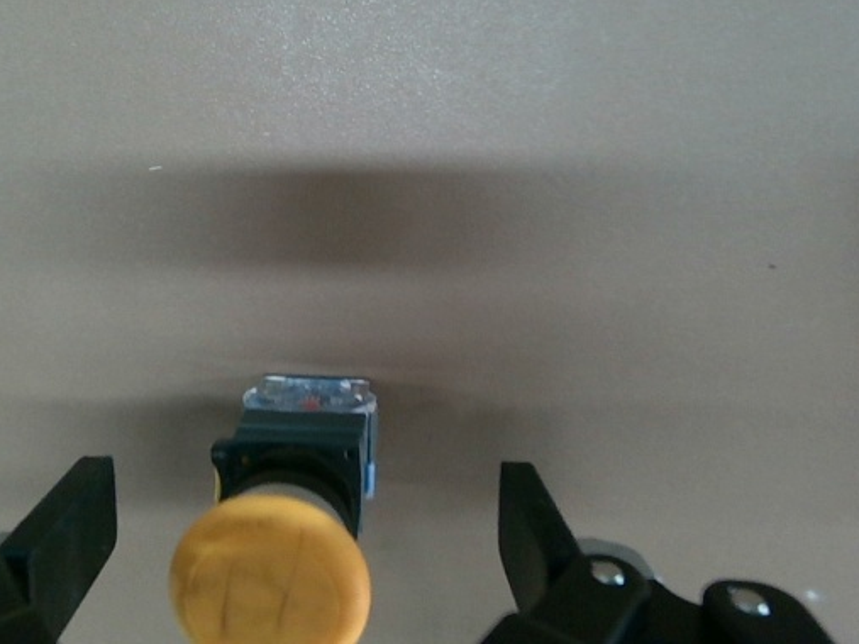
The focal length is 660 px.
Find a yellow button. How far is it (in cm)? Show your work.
Position in the image: (268, 571)
Edge pixels: (170, 569), (366, 569)
Apparent size = 366 − 170 = 196 px
Physical size ≈ 3.7 cm
Depth = focal length × physical size / apparent size = 660 × 3.7 / 196 = 12.5 cm
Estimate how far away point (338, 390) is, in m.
0.188
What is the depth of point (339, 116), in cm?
18.3
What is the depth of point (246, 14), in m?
0.180
